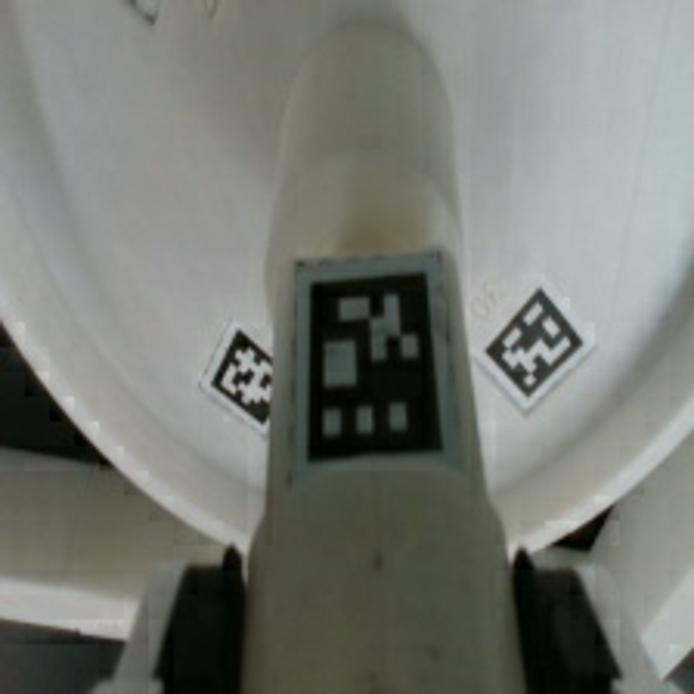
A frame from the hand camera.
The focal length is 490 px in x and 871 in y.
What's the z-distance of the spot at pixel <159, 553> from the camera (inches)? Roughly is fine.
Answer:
8 inches
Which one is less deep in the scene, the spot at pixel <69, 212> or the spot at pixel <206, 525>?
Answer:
the spot at pixel <69, 212>
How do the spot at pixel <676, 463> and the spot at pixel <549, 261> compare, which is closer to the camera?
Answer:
the spot at pixel <549, 261>
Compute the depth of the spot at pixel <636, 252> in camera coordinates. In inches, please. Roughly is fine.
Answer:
5 inches
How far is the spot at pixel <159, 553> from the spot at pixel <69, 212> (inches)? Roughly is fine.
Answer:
4 inches
